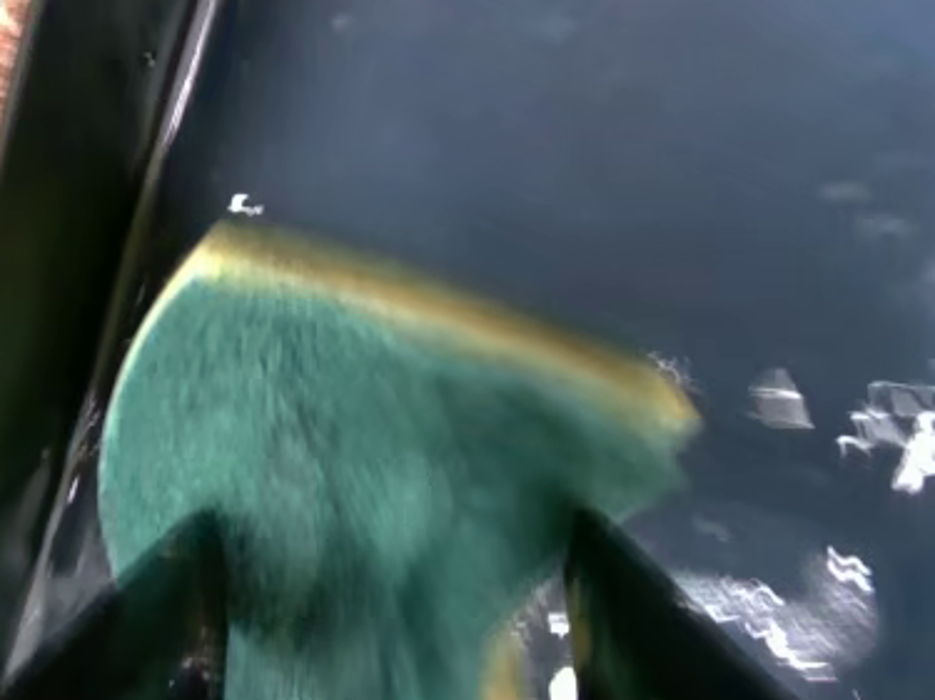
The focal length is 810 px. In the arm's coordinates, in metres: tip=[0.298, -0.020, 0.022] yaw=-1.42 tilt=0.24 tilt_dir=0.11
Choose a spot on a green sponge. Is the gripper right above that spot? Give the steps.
Green sponge: at (345, 442)
Where the gripper would land: (388, 556)
Error right in the picture: about -0.005 m
Error up in the picture: about 0.015 m
Picture right, in the arm's axes = (cos(yaw), sin(yaw)) = (cos(-1.42), sin(-1.42)) = (0.150, -0.989)
Picture up, in the arm's axes = (-sin(yaw), cos(yaw)) = (0.989, 0.150)
Move = error right * picture right + error up * picture up = -0.005 * (0.150, -0.989) + 0.015 * (0.989, 0.150) = (0.014, 0.007) m
Goal = tip + move = (0.298, -0.020) + (0.014, 0.007) = (0.312, -0.013) m
Length of the move = sqrt(0.014^2 + 0.007^2) = 0.016 m
Lined up (within 0.02 m)? 0.016 < 0.02, so yes
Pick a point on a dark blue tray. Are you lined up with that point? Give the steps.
Dark blue tray: at (647, 118)
Where the gripper would land: (388, 556)
Error right in the picture: about 0.036 m
Error up in the picture: about 0.050 m
Picture right, in the arm's axes = (cos(yaw), sin(yaw)) = (cos(-1.42), sin(-1.42)) = (0.150, -0.989)
Picture up, in the arm's axes = (-sin(yaw), cos(yaw)) = (0.989, 0.150)
Move = error right * picture right + error up * picture up = 0.036 * (0.150, -0.989) + 0.050 * (0.989, 0.150) = (0.055, -0.028) m
Goal = tip + move = (0.298, -0.020) + (0.055, -0.028) = (0.353, -0.048) m
Length of the move = sqrt(0.055^2 + (-0.028)^2) = 0.062 m
Lined up (within 0.02 m)? 0.062 >= 0.02, so no
